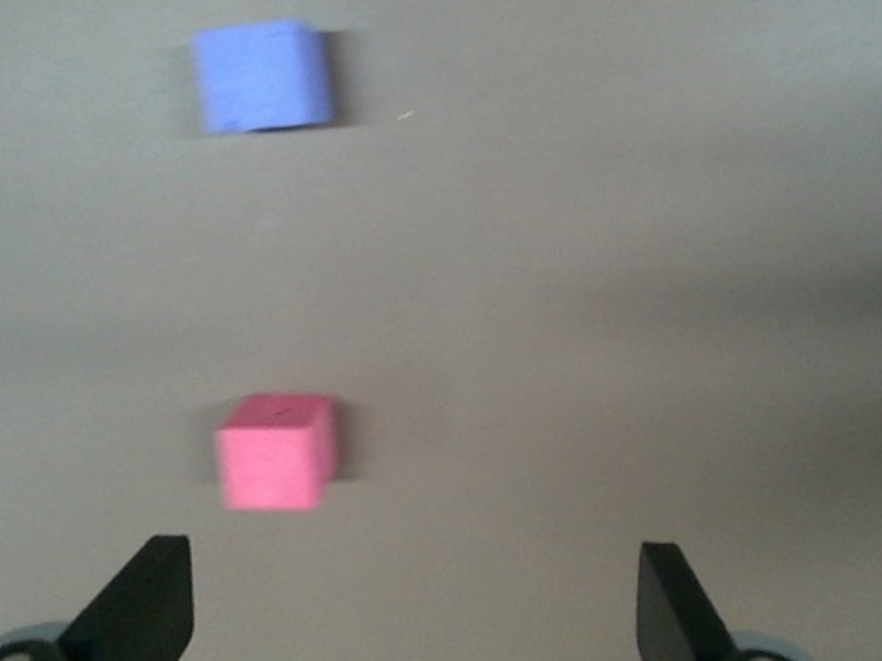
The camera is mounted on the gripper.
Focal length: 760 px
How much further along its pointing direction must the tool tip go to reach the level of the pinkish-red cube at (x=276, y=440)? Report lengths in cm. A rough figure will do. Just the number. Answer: 33
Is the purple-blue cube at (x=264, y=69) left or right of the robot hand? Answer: left
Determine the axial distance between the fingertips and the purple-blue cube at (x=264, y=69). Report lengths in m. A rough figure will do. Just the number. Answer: 0.29
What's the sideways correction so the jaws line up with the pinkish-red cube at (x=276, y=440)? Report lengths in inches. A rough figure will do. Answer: left by 4
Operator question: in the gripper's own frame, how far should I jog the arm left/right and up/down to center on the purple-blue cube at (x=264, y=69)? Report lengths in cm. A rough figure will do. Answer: left by 11; up by 17
